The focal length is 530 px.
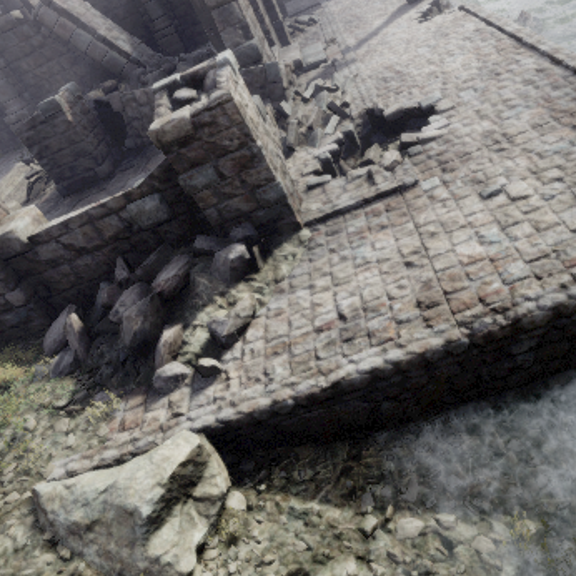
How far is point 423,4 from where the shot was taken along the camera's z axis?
16.7 meters

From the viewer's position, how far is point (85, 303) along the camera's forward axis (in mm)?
9866

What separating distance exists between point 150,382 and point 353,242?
3429mm

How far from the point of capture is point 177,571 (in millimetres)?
5031

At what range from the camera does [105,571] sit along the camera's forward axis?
5396mm

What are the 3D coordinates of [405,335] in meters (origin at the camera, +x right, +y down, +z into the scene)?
(1.35, 0.53, 5.92)

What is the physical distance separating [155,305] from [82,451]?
2.05 m

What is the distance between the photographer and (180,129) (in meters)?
7.65

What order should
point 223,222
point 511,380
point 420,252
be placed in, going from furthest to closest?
point 223,222
point 420,252
point 511,380

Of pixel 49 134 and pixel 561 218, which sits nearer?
pixel 561 218

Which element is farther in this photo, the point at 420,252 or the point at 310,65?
the point at 310,65

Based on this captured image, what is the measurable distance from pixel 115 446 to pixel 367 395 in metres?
3.01

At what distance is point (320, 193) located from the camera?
31.2ft

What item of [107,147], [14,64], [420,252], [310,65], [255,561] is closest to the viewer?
[255,561]

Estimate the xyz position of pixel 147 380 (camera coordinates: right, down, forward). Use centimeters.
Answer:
(-183, 122, 741)

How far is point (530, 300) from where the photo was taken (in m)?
5.34

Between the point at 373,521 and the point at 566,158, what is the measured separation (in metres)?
5.48

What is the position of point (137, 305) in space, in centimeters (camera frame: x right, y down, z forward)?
(-203, 23, 762)

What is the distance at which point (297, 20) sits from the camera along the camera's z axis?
21.6 m

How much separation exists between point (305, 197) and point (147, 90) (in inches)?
229

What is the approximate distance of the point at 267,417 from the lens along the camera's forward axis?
19.7 ft

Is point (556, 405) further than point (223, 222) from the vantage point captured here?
No

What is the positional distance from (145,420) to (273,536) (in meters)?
2.30
